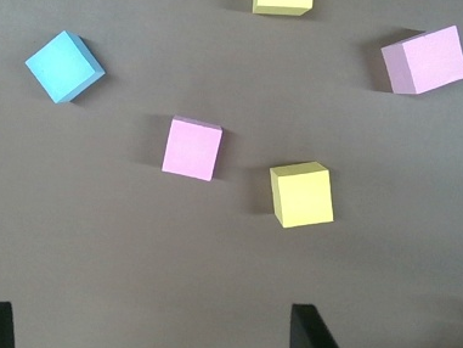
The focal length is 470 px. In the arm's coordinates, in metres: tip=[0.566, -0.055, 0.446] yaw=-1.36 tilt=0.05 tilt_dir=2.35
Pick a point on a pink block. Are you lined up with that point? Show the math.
Pink block: at (195, 140)
Going straight down, the gripper lands at: (185, 167)
Error right in the image: about 0.011 m
Error up in the image: about 0.032 m
Image right, in the arm's axes = (cos(yaw), sin(yaw)) = (cos(-1.36), sin(-1.36)) = (0.209, -0.978)
Image up, in the arm's axes = (-sin(yaw), cos(yaw)) = (0.978, 0.209)
Move = error right * image right + error up * image up = 0.011 * (0.209, -0.978) + 0.032 * (0.978, 0.209) = (0.034, -0.004) m
Goal = tip + move = (0.566, -0.055) + (0.034, -0.004) = (0.600, -0.059) m
Length of the move = sqrt(0.034^2 + (-0.004)^2) = 0.034 m
Lined up (within 0.02 m)? 0.034 >= 0.02, so no
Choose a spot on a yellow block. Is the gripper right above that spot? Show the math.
Yellow block: at (300, 184)
Going straight down, the gripper lands at: (185, 167)
Error right in the image: about 0.135 m
Error up in the image: about -0.021 m
Image right, in the arm's axes = (cos(yaw), sin(yaw)) = (cos(-1.36), sin(-1.36)) = (0.209, -0.978)
Image up, in the arm's axes = (-sin(yaw), cos(yaw)) = (0.978, 0.209)
Move = error right * image right + error up * image up = 0.135 * (0.209, -0.978) + (-0.021) * (0.978, 0.209) = (0.008, -0.136) m
Goal = tip + move = (0.566, -0.055) + (0.008, -0.136) = (0.574, -0.191) m
Length of the move = sqrt(0.008^2 + (-0.136)^2) = 0.136 m
Lined up (within 0.02 m)? 0.136 >= 0.02, so no
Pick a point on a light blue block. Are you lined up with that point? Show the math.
Light blue block: at (65, 67)
Going straight down, the gripper lands at: (185, 167)
Error right in the image: about -0.137 m
Error up in the image: about 0.119 m
Image right, in the arm's axes = (cos(yaw), sin(yaw)) = (cos(-1.36), sin(-1.36)) = (0.209, -0.978)
Image up, in the arm's axes = (-sin(yaw), cos(yaw)) = (0.978, 0.209)
Move = error right * image right + error up * image up = -0.137 * (0.209, -0.978) + 0.119 * (0.978, 0.209) = (0.088, 0.159) m
Goal = tip + move = (0.566, -0.055) + (0.088, 0.159) = (0.654, 0.104) m
Length of the move = sqrt(0.088^2 + 0.159^2) = 0.182 m
Lined up (within 0.02 m)? 0.182 >= 0.02, so no
